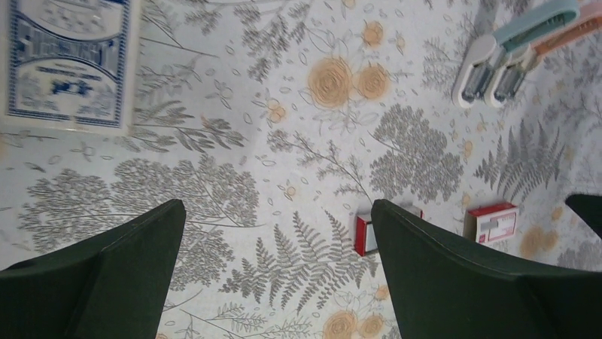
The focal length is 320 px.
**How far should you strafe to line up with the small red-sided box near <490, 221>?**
right: 0.228 metres

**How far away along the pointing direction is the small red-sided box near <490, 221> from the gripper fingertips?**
roughly 0.094 metres

